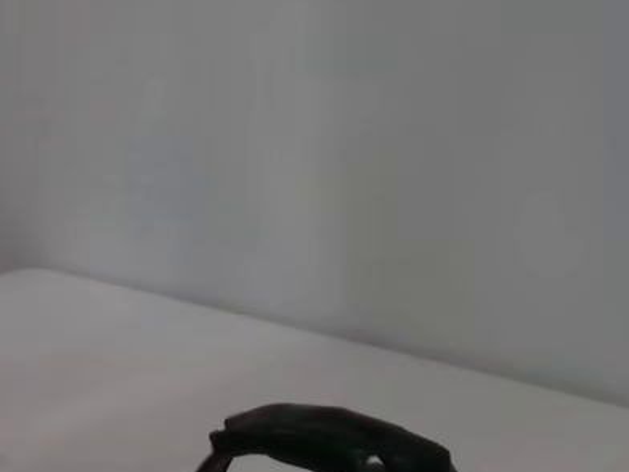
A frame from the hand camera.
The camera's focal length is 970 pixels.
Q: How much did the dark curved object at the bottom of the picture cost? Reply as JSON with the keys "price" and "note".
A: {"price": null, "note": "The photo doesn't show what it cost, so I can't tell."}
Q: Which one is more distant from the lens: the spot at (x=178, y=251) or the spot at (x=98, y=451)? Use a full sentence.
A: Comparing the spot at (x=178, y=251) with the spot at (x=98, y=451), the object at greater depth is the spot at (x=178, y=251).
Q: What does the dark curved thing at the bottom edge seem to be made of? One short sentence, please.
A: It looks like dark plastic or metal, though the blur makes it hard to be sure.
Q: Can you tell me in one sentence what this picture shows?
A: A blurry view of a plain, pale surface in front of a grey wall, with a dark curved object, possibly part of the gripper, poking in at the bottom.
